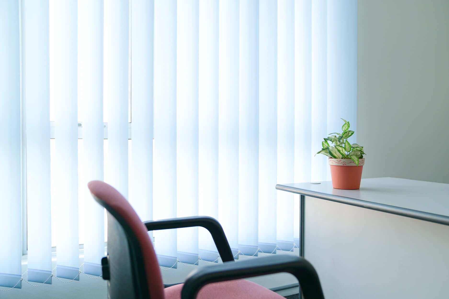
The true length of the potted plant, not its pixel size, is 0.25 metres.
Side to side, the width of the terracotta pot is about 0.12 metres.
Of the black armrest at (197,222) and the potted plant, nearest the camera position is the black armrest.
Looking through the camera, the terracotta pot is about 1.43 metres away.
